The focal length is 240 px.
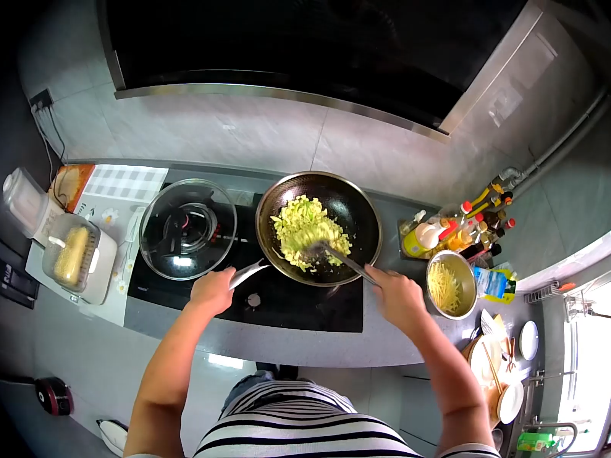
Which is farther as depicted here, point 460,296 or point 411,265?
point 411,265

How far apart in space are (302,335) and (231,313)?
0.24 meters

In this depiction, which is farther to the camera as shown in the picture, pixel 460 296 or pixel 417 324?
pixel 460 296

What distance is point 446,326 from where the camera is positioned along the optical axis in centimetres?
67.0

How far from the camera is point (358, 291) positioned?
26.11 inches

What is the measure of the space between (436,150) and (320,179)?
1.238 feet

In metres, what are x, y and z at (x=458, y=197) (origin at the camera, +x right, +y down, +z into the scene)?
(0.629, -0.139, 0.817)

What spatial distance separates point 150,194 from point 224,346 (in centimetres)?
59.0

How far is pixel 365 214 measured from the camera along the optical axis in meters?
0.64

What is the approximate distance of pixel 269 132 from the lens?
0.65 m

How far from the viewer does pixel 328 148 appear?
68.7cm

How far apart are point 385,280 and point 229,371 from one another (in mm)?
1177

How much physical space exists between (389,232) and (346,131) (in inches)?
16.01

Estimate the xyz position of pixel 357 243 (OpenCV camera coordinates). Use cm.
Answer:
(14.8, 4.2, 65.8)

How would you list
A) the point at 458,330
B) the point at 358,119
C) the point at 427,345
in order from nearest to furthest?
the point at 427,345 → the point at 358,119 → the point at 458,330

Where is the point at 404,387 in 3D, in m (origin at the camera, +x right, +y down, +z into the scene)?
(0.616, 1.015, 1.151)

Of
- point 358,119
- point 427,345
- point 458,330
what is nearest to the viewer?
point 427,345

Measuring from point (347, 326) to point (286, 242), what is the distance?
30.1 centimetres

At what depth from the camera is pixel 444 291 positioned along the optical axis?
2.263 ft

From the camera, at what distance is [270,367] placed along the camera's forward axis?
1.18 m

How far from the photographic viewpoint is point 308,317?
0.64 m

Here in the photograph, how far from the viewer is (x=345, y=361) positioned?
60.4cm
